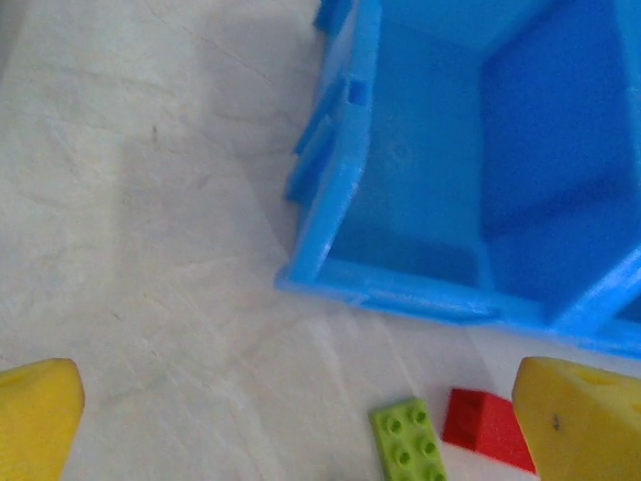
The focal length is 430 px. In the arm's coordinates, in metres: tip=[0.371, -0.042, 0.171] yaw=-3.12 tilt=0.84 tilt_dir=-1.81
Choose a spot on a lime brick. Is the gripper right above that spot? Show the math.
Lime brick: at (409, 443)
Going straight down, the gripper lands at: (219, 378)
Gap right in the picture ≈ 0.103 m
Gap up in the picture ≈ -0.034 m
Picture right, in the arm's axes = (cos(yaw), sin(yaw)) = (cos(-3.12), sin(-3.12)) = (-1.000, -0.022)
Picture up, in the arm's axes = (-sin(yaw), cos(yaw)) = (0.022, -1.000)
Move = gap right * picture right + gap up * picture up = 0.103 * (-1.000, -0.022) + (-0.034) * (0.022, -1.000) = (-0.104, 0.032) m
Target = tip + move = (0.371, -0.042) + (-0.104, 0.032) = (0.267, -0.010) m
Distance to move = sqrt((-0.104)^2 + 0.032^2) = 0.109 m
Lined up (within 0.02 m)? 0.109 >= 0.02, so no
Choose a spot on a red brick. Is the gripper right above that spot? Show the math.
Red brick: at (486, 426)
Going straight down, the gripper lands at: (219, 378)
Gap right in the picture ≈ 0.137 m
Gap up in the picture ≈ -0.025 m
Picture right, in the arm's axes = (cos(yaw), sin(yaw)) = (cos(-3.12), sin(-3.12)) = (-1.000, -0.022)
Picture up, in the arm's axes = (-sin(yaw), cos(yaw)) = (0.022, -1.000)
Move = gap right * picture right + gap up * picture up = 0.137 * (-1.000, -0.022) + (-0.025) * (0.022, -1.000) = (-0.138, 0.022) m
Target = tip + move = (0.371, -0.042) + (-0.138, 0.022) = (0.233, -0.020) m
Distance to move = sqrt((-0.138)^2 + 0.022^2) = 0.140 m
Lined up (within 0.02 m)? 0.140 >= 0.02, so no
